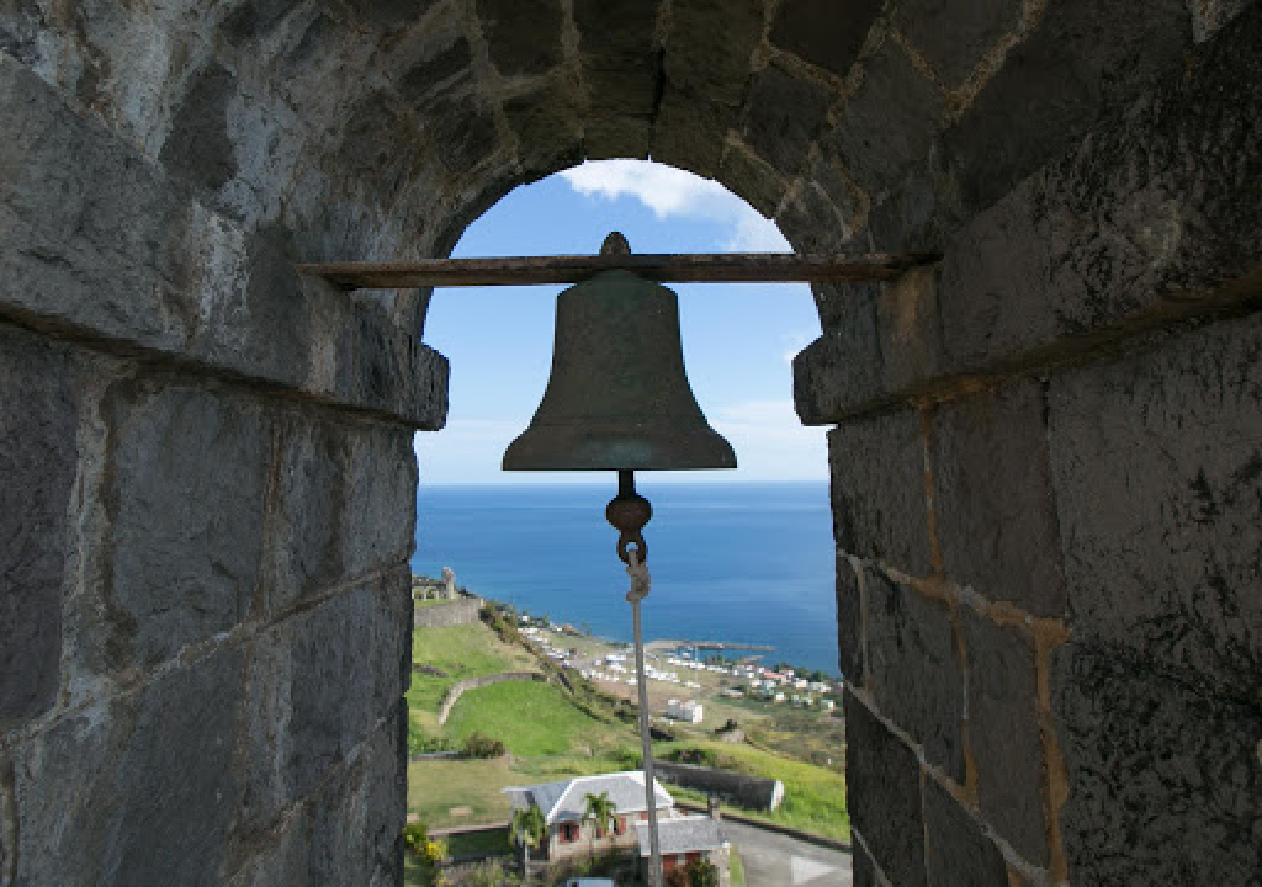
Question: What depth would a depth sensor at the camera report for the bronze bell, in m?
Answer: Depth: 1.81 meters.

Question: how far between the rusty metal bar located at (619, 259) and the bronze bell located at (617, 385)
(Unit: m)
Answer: Roughly 0.23 meters in a straight line.

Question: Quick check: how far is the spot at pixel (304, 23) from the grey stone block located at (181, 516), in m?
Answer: Roughly 0.84 meters.

